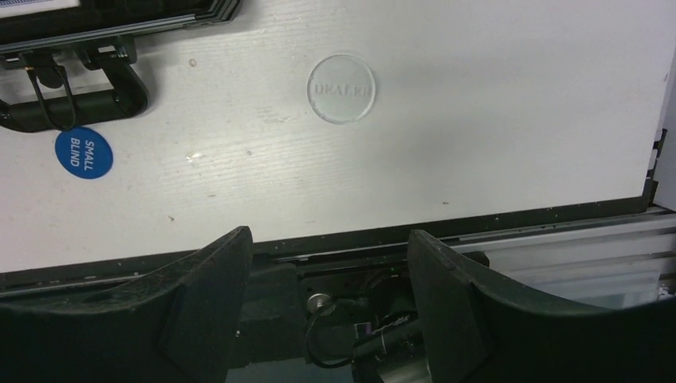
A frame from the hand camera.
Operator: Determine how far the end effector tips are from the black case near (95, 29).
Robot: approx. 22.6 centimeters
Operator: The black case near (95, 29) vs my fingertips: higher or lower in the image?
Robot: higher
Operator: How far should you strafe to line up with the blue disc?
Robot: 22.8 centimeters left
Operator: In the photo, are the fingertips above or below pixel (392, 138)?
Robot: below
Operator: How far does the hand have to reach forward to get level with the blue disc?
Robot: approx. 14.9 centimeters
